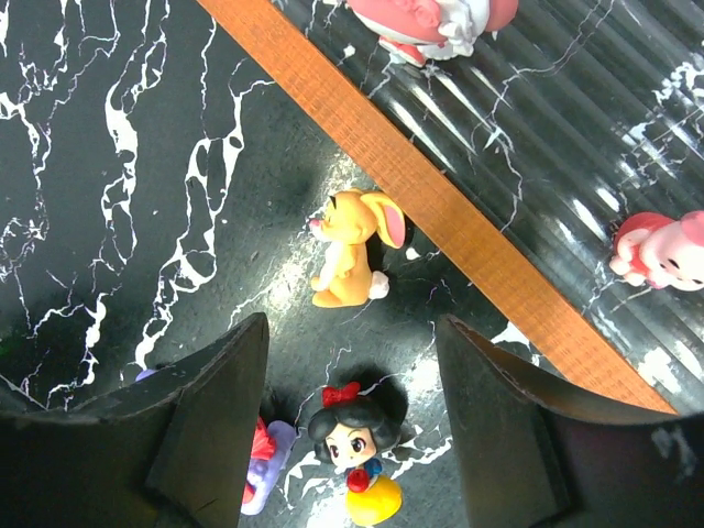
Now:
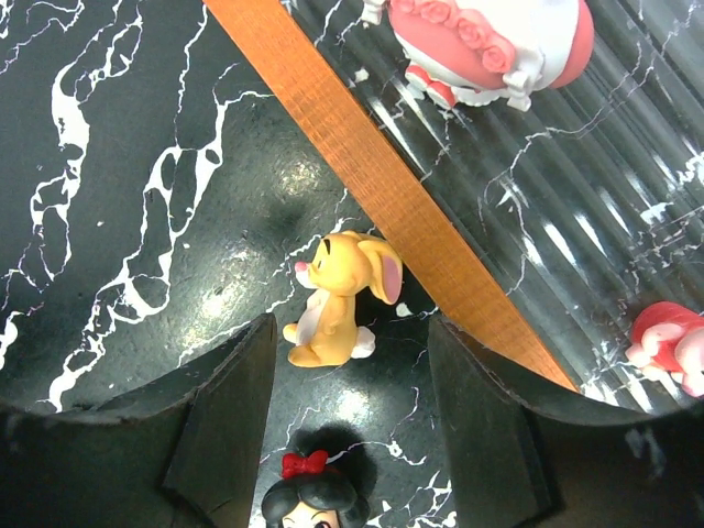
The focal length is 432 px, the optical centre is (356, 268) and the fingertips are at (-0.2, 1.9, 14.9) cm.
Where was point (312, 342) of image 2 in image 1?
[331, 286]
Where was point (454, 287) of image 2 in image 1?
[454, 232]
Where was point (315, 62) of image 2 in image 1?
[302, 45]
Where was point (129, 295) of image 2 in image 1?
[185, 269]
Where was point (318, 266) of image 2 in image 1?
[329, 221]
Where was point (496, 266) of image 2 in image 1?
[489, 207]
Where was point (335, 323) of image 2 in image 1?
[349, 268]
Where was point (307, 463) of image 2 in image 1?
[342, 393]
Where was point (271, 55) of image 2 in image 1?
[266, 46]
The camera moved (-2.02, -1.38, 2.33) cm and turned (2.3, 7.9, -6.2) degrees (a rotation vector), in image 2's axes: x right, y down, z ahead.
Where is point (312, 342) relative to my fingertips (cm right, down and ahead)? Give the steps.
Match in image 1: (331, 286)
Lens distortion: small
Corrected for the turn = (331, 286) rotated by (-2.3, -7.9, 6.2) degrees = (268, 298)
Disparity in x = 268 - 312 = -44 px
Pixels from centre = 268 - 356 = -88 px
Depth = (focal length × move right - pixels from centre × move ahead) / disparity = (432 × (-2.02) - (-88) × 2.33) / (-44) = (-872.64 - (-205.04)) / (-44) = -667.6 / (-44) = 15.2 cm
Right of the camera = (x - centre x) × depth / focal length = (312 - 356) × 15.2 / 432 = -1.5 cm
Down from the camera = (y - centre y) × depth / focal length = (342 - 268) × 15.2 / 432 = 2.6 cm
Offset = (right, down, depth) - fingertips = (-1.5, 2.6, 15.2) - (-0.2, 1.9, 14.9) = (-1.3, 0.7, 0.3) cm
If I closed now, would that point be between the fingertips? yes
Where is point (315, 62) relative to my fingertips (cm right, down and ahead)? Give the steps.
Match in image 1: (302, 45)
Lens distortion: small
Corrected for the turn = (302, 45) rotated by (-2.3, -7.9, 6.2) degrees = (266, 54)
Disparity in x = 266 - 315 = -49 px
Pixels from centre = 266 - 356 = -90 px
Depth = (focal length × move right - pixels from centre × move ahead) / disparity = (432 × (-2.02) - (-90) × 2.33) / (-49) = (-872.64 - (-209.7)) / (-49) = -662.94 / (-49) = 13.5 cm
Right of the camera = (x - centre x) × depth / focal length = (315 - 356) × 13.5 / 432 = -1.3 cm
Down from the camera = (y - centre y) × depth / focal length = (62 - 268) × 13.5 / 432 = -6.4 cm
Offset = (right, down, depth) - fingertips = (-1.3, -6.4, 13.5) - (-0.2, 1.9, 14.9) = (-1.1, -8.3, -1.4) cm
If I closed now, would that point be between the fingertips? no
